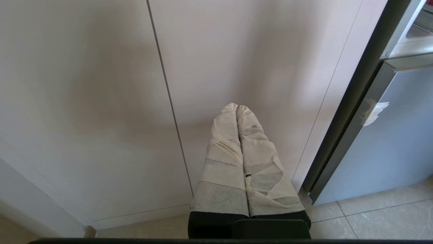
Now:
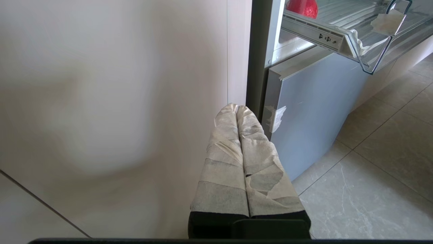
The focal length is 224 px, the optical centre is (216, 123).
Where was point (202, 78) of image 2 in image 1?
[319, 52]
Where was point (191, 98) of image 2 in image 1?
[303, 67]
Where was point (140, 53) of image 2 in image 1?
[282, 14]
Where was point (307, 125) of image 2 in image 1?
[404, 136]
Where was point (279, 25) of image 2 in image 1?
[412, 19]
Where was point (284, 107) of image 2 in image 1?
[386, 103]
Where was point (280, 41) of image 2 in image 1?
[407, 36]
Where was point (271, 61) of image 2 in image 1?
[389, 54]
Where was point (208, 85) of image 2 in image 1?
[321, 60]
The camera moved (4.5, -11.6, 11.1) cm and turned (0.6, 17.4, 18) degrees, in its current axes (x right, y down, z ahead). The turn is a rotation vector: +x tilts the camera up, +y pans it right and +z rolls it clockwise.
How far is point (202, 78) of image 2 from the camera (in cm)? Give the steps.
In image 1: (319, 52)
Lens distortion: small
Without the rotation = (319, 52) rotated by (-0.6, -17.4, -18) degrees = (222, 43)
Parallax in y = 43 - 78 = -35 px
Pixels from centre = 43 - 123 = -80 px
Depth = (focal length * move down - pixels from centre * move ahead) / parallax = (224 * (-11.6) - (-80) * 11.1) / (-35) = (-2598.4 - (-888)) / (-35) = -1710.4 / (-35) = 48.9 cm
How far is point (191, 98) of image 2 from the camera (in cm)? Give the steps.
In image 1: (303, 67)
Lens distortion: small
Without the rotation = (303, 67) rotated by (-0.6, -17.4, -18) degrees = (212, 60)
Parallax in y = 60 - 98 = -38 px
Pixels from centre = 60 - 123 = -63 px
Depth = (focal length * move down - pixels from centre * move ahead) / parallax = (224 * (-11.6) - (-63) * 11.1) / (-38) = (-2598.4 - (-699.3)) / (-38) = -1899.1 / (-38) = 50.0 cm
